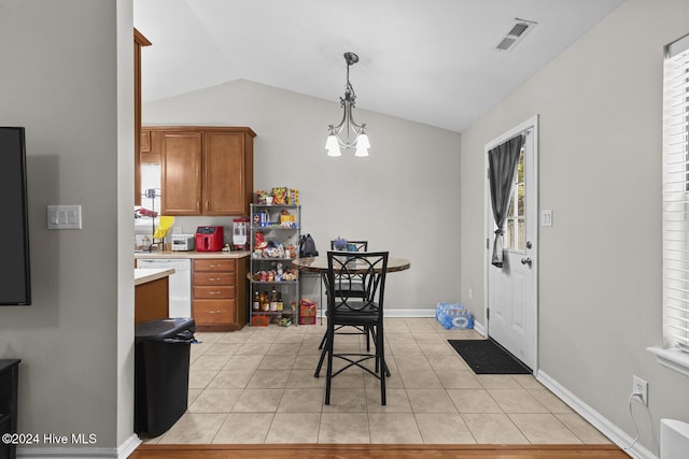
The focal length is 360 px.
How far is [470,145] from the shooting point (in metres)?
4.33

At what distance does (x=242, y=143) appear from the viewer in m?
4.29

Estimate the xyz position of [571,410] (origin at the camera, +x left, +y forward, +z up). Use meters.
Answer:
(-1.49, 2.35, -1.19)

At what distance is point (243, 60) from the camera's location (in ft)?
13.4

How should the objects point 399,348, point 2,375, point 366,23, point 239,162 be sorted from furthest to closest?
point 239,162 → point 399,348 → point 366,23 → point 2,375

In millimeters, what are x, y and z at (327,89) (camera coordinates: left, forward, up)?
(202, 4340, 1693)

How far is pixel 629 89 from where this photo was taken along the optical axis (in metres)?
1.92

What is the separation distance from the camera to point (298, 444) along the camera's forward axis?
6.45 feet

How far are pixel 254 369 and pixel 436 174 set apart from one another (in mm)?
3207

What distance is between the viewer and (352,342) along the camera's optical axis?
3709mm

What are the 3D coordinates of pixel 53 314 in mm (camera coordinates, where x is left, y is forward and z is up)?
(1490, 1835, -435)

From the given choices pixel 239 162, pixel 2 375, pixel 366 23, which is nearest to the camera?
pixel 2 375

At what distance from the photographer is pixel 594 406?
218 cm

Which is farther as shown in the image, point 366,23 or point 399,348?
point 399,348

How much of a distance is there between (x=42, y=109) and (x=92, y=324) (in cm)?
113

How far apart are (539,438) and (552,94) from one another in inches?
90.9

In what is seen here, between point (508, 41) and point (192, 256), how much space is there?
3.64m

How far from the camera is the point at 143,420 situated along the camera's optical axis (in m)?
2.04

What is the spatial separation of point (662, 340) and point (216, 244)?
4.14m

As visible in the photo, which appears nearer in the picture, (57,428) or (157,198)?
(57,428)

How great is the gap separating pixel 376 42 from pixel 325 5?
1.72ft

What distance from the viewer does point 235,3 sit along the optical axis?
9.70ft

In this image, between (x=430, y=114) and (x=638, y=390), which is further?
(x=430, y=114)
